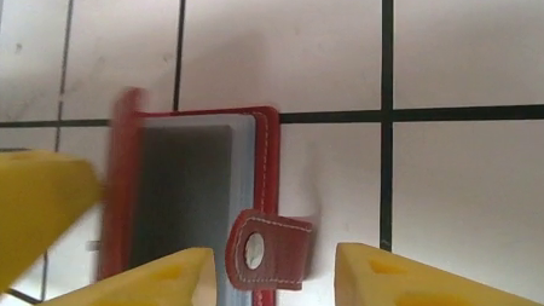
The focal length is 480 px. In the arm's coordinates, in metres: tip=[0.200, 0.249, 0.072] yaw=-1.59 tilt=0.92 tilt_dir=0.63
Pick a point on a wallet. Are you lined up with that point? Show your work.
Wallet: pixel (192, 180)
Where the gripper would land if lowered vertically: (407, 246)
Error right in the image ≈ -0.079 m
Error up in the image ≈ 0.022 m
Image right, in the arm's axes = (cos(yaw), sin(yaw)) = (cos(-1.59), sin(-1.59)) = (-0.019, -1.000)
Image up, in the arm's axes = (-sin(yaw), cos(yaw)) = (1.000, -0.019)
Move = error right · image right + error up · image up = -0.079 · (-0.019, -1.000) + 0.022 · (1.000, -0.019) = (0.024, 0.079) m
Goal = tip + move = (0.200, 0.249) + (0.024, 0.079) = (0.224, 0.328) m
Distance to move = √(0.024² + 0.079²) = 0.083 m
Lined up (within 0.02 m)? 0.083 ≥ 0.02, so no
